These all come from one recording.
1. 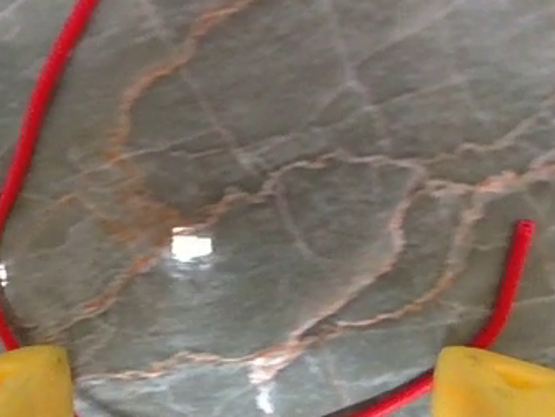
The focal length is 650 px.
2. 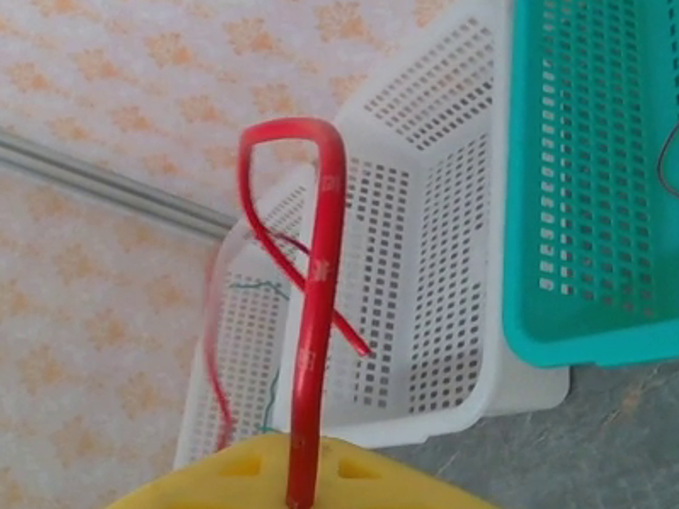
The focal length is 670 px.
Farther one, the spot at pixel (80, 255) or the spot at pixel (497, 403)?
the spot at pixel (80, 255)
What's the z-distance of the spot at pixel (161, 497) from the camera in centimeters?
approx. 7.3 cm
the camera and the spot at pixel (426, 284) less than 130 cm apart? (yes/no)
yes
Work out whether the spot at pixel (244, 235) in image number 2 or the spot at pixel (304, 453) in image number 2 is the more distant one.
the spot at pixel (244, 235) in image number 2
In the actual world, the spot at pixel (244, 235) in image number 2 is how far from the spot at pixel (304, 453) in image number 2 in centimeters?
approx. 81.2 cm
